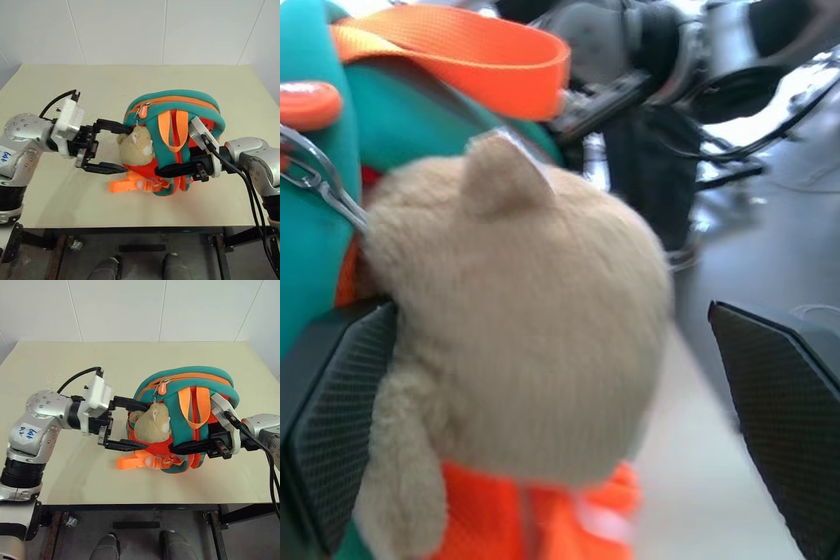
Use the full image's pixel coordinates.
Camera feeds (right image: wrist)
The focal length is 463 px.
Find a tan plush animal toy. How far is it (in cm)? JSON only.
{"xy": [518, 350], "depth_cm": 9.2}
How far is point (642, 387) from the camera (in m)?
0.095
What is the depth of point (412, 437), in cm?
8.7
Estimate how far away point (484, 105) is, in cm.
13.4
